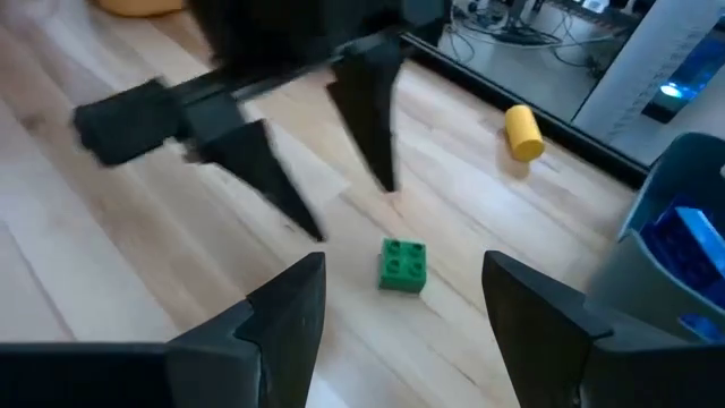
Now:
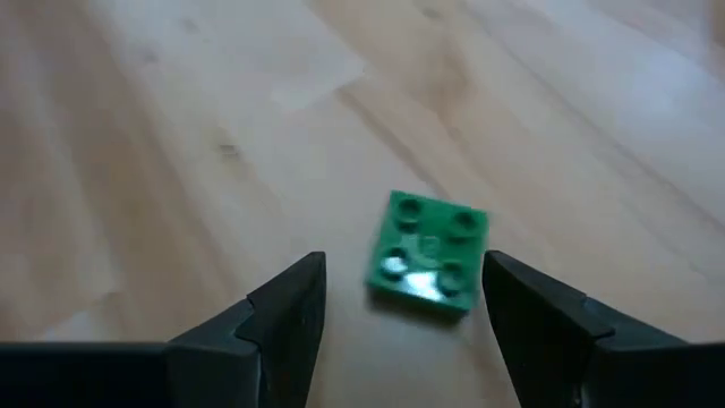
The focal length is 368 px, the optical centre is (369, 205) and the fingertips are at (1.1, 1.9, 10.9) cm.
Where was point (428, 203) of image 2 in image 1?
[402, 242]
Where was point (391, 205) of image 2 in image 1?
[386, 243]
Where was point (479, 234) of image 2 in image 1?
[423, 251]
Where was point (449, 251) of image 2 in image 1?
[413, 259]
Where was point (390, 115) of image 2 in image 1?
[367, 206]
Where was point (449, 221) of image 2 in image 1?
[411, 248]
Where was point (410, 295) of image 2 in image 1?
[403, 279]
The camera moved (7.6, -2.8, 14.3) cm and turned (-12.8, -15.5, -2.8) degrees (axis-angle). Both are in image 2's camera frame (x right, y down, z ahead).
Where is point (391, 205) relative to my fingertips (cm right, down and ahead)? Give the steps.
Match in image 1: (386, 243)
Lens distortion: small
Corrected for the turn = (386, 243) rotated by (12.8, 15.5, 2.8) degrees = (490, 163)
Disparity in x = 490 - 391 = 99 px
Pixels from centre = 490 - 369 = 121 px
Depth = (focal length * move right - pixels from centre * move ahead) / disparity = (368 * 7.6 - 121 * 14.3) / 99 = (2796.8 - 1730.3) / 99 = 1066.5 / 99 = 10.8 cm
Right of the camera = (x - centre x) * depth / focal length = (391 - 369) * 10.8 / 368 = 0.6 cm
Down from the camera = (y - centre y) * depth / focal length = (205 - 205) * 10.8 / 368 = 0.0 cm
Offset = (right, down, depth) - fingertips = (0.6, 0.0, 10.8) - (1.1, 1.9, 10.9) = (-0.5, -1.9, -0.1) cm
Between the fingers? maybe
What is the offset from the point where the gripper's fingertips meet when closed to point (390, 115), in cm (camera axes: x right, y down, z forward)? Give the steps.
Match in image 1: (367, 206)
Lens distortion: small
Corrected for the turn = (367, 206) rotated by (12.8, 15.5, 2.8) degrees = (473, 123)
Disparity in x = 473 - 390 = 83 px
Pixels from centre = 473 - 369 = 104 px
Depth = (focal length * move right - pixels from centre * move ahead) / disparity = (368 * 7.6 - 104 * 14.3) / 83 = (2796.8 - 1487.2) / 83 = 1309.6 / 83 = 15.8 cm
Right of the camera = (x - centre x) * depth / focal length = (390 - 369) * 15.8 / 368 = 0.9 cm
Down from the camera = (y - centre y) * depth / focal length = (115 - 205) * 15.8 / 368 = -3.9 cm
Offset = (right, down, depth) - fingertips = (0.9, -3.9, 15.8) - (1.1, 1.9, 10.9) = (-0.2, -5.8, 4.9) cm
Between the fingers? no
